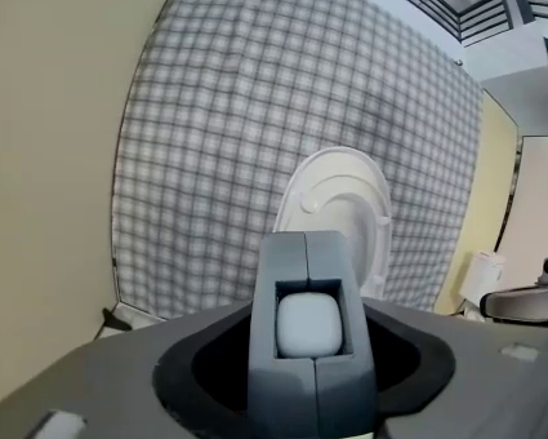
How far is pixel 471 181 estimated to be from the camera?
0.839 m

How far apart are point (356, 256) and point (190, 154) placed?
26.89 inches

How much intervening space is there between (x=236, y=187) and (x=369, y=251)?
19.82 inches

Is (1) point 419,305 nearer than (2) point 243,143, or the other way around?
(2) point 243,143

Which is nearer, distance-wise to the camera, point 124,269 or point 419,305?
point 124,269

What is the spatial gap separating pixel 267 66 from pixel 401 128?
0.624 meters

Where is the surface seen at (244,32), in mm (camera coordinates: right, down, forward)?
(-135, -713, 555)

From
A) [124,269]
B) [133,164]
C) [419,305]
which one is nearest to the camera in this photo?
[133,164]

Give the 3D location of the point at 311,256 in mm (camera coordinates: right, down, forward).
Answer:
(19, 19, 97)

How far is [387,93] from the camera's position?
2.074ft

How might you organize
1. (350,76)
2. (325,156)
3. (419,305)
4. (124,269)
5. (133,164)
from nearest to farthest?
(325,156)
(350,76)
(133,164)
(124,269)
(419,305)

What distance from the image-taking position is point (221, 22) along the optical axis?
54.1 centimetres

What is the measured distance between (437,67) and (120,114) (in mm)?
1523

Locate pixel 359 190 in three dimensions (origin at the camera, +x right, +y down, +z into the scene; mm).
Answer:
(231, -76, 492)

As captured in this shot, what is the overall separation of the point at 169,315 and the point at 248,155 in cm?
82.4

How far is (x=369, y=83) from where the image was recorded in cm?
61.3

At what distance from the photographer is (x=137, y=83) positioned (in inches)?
23.81

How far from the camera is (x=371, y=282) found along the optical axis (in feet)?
1.769

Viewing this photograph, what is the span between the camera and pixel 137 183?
71.4 centimetres

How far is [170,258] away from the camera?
2.560ft

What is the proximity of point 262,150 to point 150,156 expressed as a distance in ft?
1.475

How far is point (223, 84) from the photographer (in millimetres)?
611

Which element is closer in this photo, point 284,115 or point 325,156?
point 325,156
